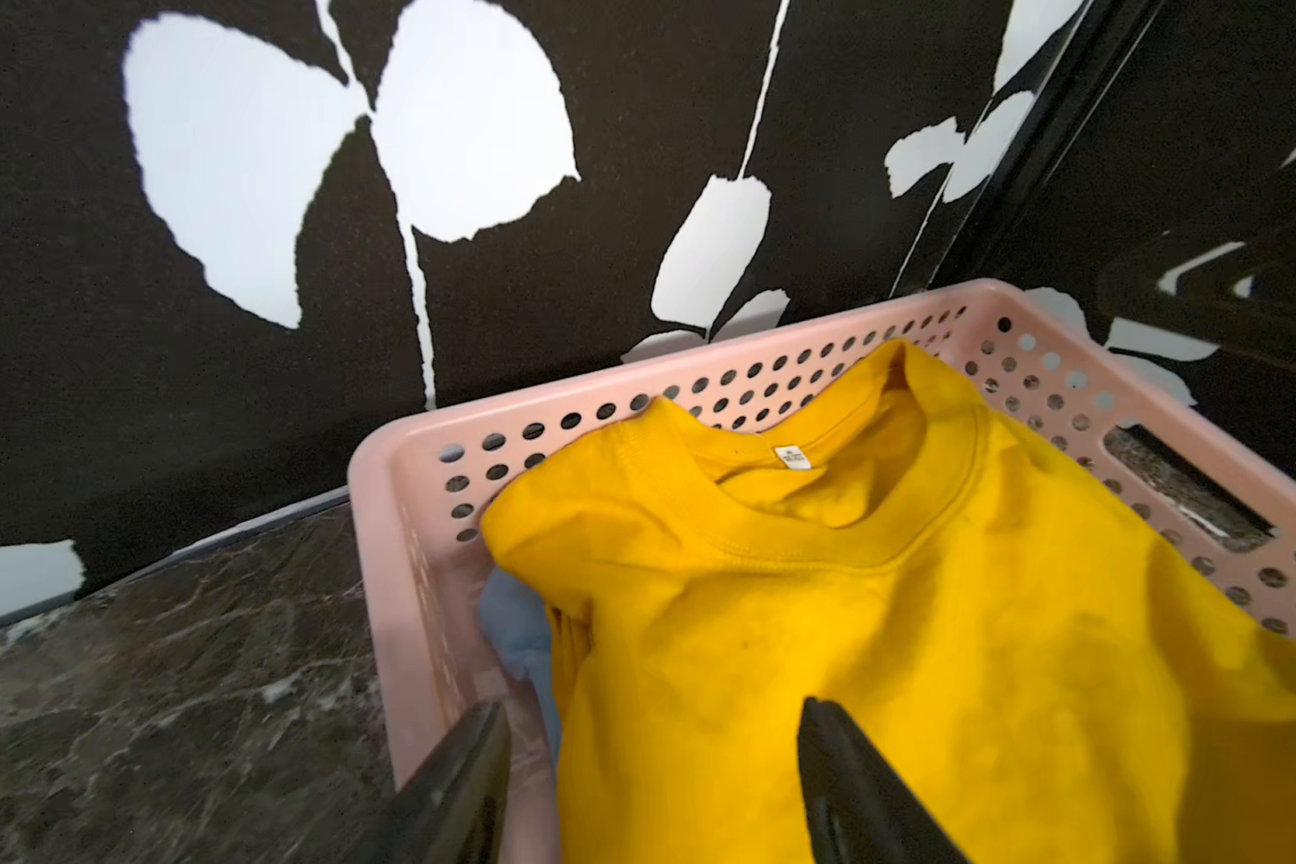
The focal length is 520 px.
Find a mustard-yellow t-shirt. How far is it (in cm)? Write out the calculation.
Location: (889, 660)
Edges: (484, 623), (1256, 623)
Size in the image = 1256 - 484 = 772 px
Physical size ≈ 28.3 cm
Depth = focal length * physical size / size in the image = 520 * 28.3 / 772 = 19.1 cm
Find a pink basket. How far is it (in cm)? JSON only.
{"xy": [403, 458], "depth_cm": 17.3}
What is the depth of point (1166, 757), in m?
0.17
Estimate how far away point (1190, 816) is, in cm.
16.1
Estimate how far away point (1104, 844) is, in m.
0.15
